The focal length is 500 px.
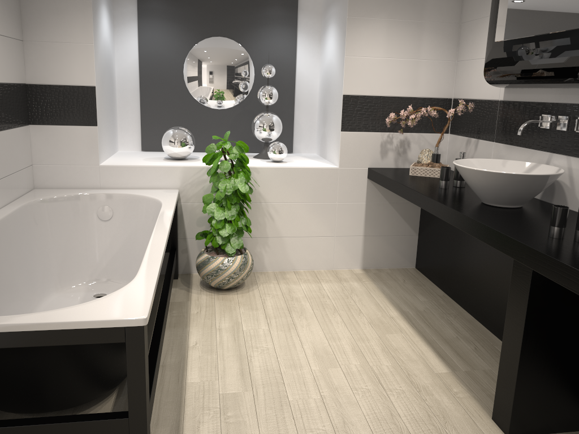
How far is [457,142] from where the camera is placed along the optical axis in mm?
3884

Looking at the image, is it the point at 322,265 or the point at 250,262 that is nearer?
the point at 250,262

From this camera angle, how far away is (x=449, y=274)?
3624 mm

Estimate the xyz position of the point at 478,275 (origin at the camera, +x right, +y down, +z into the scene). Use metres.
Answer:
(1.22, 0.49, 3.25)

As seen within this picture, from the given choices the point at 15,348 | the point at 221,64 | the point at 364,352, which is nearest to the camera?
the point at 15,348

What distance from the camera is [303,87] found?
458 centimetres

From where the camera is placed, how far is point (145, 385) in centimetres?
170

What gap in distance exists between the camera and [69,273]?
345 cm

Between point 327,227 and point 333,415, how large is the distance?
75.1 inches

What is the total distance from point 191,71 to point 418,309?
106 inches

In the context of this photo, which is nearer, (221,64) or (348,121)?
(348,121)

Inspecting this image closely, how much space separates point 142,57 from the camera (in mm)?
4273

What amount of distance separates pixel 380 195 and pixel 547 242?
200 centimetres

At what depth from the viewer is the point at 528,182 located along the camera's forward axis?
98.1 inches

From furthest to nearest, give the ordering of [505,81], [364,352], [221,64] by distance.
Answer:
[221,64]
[505,81]
[364,352]

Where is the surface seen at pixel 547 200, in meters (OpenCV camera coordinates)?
(1.47, 0.00, 2.87)

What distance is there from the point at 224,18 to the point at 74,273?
2.42 meters

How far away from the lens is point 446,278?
3.67m

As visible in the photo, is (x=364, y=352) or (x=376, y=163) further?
(x=376, y=163)

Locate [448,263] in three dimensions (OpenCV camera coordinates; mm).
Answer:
(1156, 458, 3639)

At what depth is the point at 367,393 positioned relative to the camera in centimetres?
243

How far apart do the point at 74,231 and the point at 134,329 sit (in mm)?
2076

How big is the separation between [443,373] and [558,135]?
1448 millimetres
